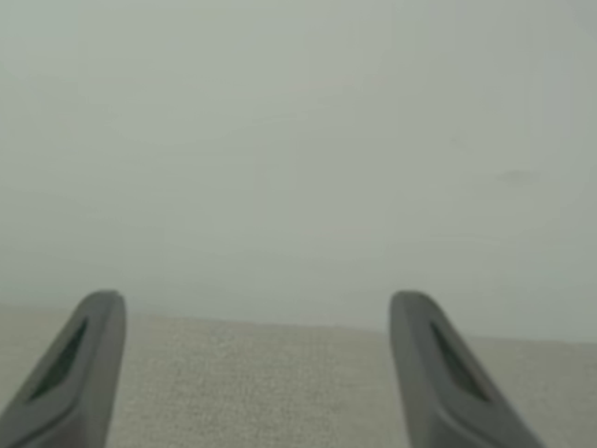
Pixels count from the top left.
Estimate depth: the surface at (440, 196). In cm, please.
It's roughly 58.2 cm from the lens.
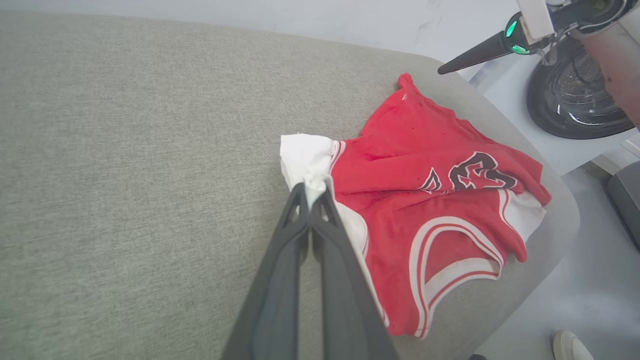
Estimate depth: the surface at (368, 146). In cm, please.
It's roughly 27.7 cm from the lens.
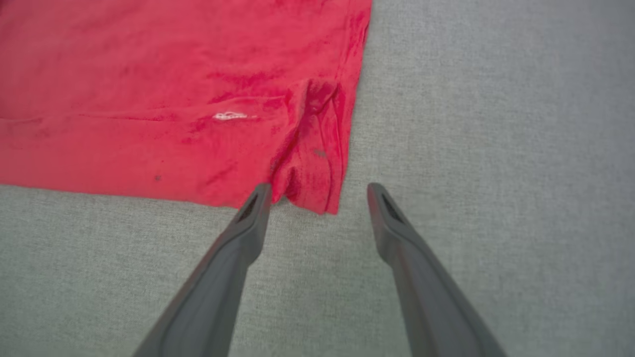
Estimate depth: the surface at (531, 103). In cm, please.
It's roughly 16.9 cm from the lens.
